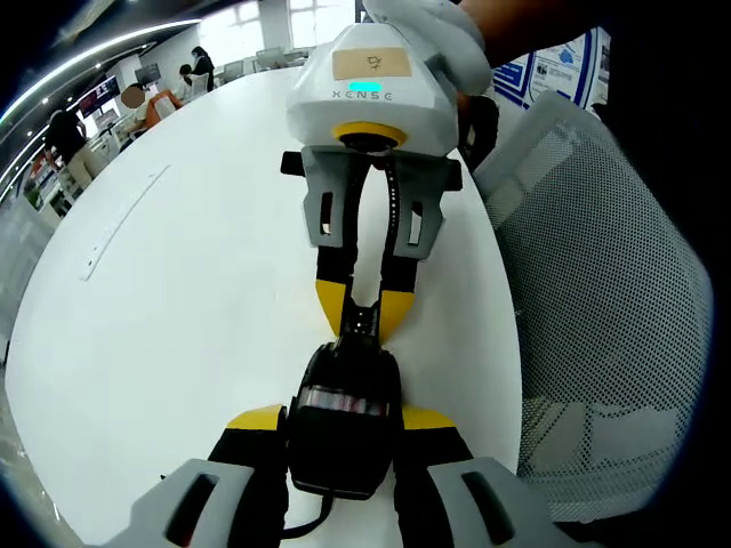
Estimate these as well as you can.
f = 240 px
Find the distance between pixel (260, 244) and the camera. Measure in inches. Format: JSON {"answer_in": 9.2}
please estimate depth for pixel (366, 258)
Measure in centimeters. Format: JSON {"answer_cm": 22.5}
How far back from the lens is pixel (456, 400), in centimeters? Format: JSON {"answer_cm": 16.0}
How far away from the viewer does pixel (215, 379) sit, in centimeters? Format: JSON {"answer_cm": 16.6}
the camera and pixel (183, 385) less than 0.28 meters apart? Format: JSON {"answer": true}
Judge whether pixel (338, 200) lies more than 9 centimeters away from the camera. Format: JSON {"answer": true}
